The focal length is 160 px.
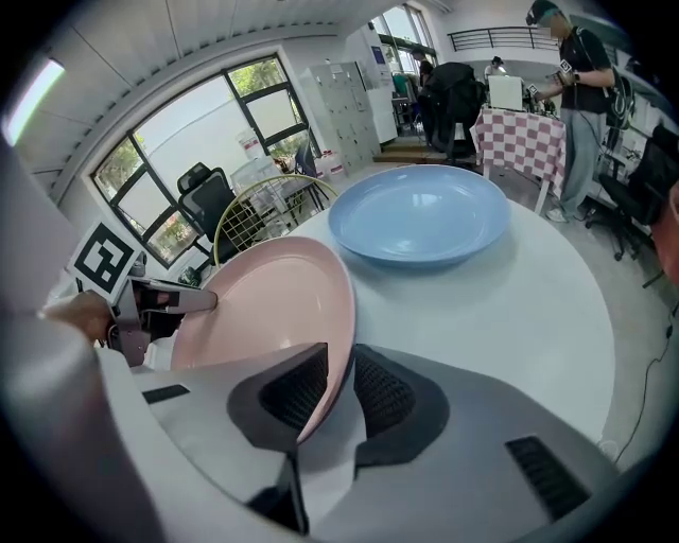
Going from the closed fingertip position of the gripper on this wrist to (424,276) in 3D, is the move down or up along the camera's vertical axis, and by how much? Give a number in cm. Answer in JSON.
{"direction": "up", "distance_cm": 4.3}

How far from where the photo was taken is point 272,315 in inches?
6.34

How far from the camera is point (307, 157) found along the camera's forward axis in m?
1.290

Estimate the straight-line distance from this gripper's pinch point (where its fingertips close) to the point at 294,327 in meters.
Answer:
0.059

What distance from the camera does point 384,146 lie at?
2511 millimetres

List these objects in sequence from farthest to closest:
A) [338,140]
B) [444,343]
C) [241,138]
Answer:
[338,140], [241,138], [444,343]

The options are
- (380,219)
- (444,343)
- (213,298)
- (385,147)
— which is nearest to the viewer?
(444,343)

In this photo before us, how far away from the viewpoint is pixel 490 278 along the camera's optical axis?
0.122m

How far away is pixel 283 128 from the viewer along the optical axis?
2146 millimetres

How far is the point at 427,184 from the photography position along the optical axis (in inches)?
9.70

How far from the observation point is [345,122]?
78.17 inches

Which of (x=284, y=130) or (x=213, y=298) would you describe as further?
(x=284, y=130)

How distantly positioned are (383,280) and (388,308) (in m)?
0.032

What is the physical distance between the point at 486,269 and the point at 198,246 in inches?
63.61

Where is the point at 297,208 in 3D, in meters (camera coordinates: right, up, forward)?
(-0.565, 0.743, 1.955)

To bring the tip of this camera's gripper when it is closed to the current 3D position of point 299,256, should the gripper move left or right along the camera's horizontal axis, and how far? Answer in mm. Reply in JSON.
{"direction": "left", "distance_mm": 43}

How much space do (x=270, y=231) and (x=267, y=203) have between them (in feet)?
1.090

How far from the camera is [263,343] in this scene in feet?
0.484

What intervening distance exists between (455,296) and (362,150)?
301.3cm

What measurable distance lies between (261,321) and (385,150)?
3332 millimetres

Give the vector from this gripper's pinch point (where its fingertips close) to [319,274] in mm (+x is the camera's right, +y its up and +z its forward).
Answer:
(-16, 45, 59)

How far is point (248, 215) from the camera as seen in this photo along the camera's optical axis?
52.40 inches

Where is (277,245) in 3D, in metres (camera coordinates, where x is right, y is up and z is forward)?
(-0.083, 0.027, 0.198)

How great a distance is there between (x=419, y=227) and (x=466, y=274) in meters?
0.087

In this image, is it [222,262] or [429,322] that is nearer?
[429,322]

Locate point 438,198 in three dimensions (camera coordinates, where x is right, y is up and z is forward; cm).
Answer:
(15.0, 10.5, 21.7)

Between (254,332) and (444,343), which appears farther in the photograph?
(254,332)
